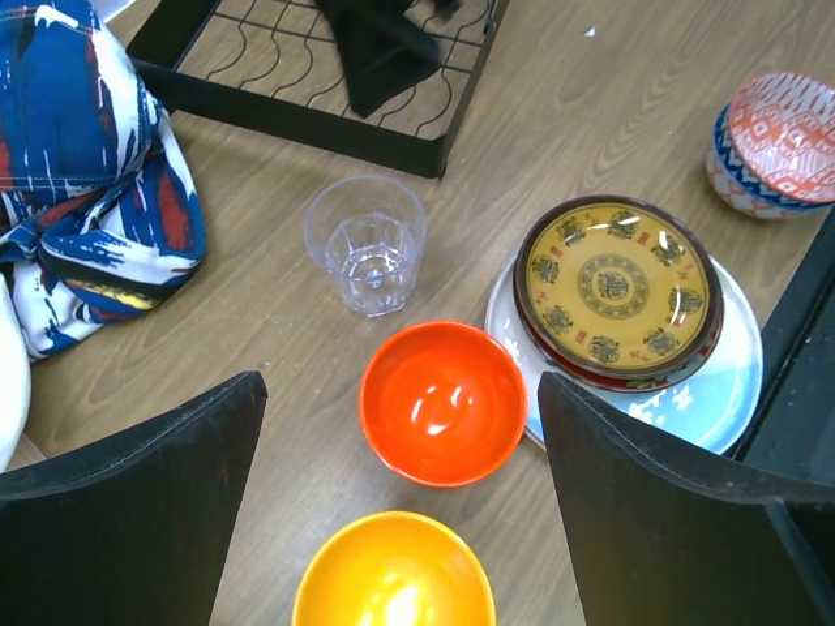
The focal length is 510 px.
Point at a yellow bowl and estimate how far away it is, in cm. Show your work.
Position in the image: (395, 567)
Edge pixels: (308, 568), (482, 568)
Size in the image = 482 − 308 = 174 px
Real size ≈ 9.8 cm
Distance = focal length × real size / size in the image = 510 × 9.8 / 174 = 28.7 cm
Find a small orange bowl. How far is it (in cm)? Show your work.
Position in the image: (441, 390)
Edge pixels: (359, 404), (525, 404)
Size in the image = 525 − 359 = 166 px
Real size ≈ 10.9 cm
Distance = focal length × real size / size in the image = 510 × 10.9 / 166 = 33.5 cm
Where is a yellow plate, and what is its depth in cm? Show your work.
Position in the image: (616, 287)
Edge pixels: (526, 241), (708, 332)
Size in the image = √((708 − 526)² + (332 − 241)²) = 203 px
Real size ≈ 14.8 cm
Distance = focal length × real size / size in the image = 510 × 14.8 / 203 = 37.2 cm
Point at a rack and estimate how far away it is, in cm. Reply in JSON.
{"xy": [251, 64], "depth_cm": 51.7}
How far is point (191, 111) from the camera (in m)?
0.485
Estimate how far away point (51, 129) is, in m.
0.398
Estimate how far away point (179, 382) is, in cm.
40.1
